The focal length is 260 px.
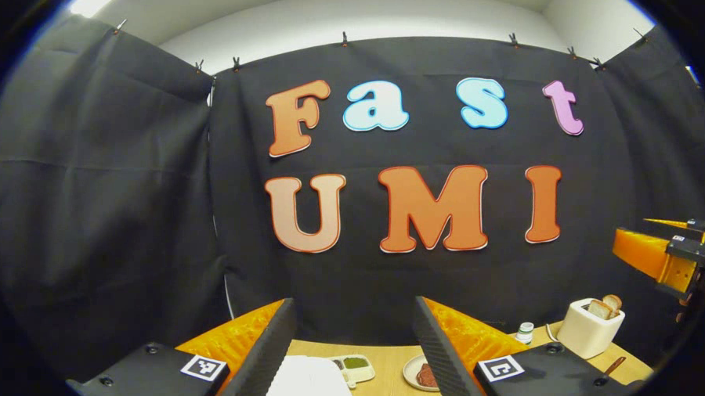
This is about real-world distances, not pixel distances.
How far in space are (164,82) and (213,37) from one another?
2.727ft

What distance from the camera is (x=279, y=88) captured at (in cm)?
99.3

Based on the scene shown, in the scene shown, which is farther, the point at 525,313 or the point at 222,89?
the point at 222,89

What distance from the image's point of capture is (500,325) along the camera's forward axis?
646 mm

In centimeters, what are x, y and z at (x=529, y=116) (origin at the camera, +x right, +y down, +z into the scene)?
(60.5, -32.2, 65.4)

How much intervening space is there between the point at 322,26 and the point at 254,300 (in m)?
1.61

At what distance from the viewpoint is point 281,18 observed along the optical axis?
1088mm

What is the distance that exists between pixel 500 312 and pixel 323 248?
27.10 inches

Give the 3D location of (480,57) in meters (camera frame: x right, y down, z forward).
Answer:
(0.496, -0.625, 0.734)

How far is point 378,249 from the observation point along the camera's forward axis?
0.81 metres

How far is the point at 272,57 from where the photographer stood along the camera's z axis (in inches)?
40.44

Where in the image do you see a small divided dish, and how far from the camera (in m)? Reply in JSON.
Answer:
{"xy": [355, 366], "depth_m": 0.596}

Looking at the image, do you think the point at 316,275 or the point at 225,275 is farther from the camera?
the point at 225,275

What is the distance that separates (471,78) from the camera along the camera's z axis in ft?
2.41

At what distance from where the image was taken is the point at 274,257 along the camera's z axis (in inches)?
37.60

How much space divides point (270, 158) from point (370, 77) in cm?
54.6

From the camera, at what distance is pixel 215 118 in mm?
1051

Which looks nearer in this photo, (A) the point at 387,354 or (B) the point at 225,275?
(A) the point at 387,354
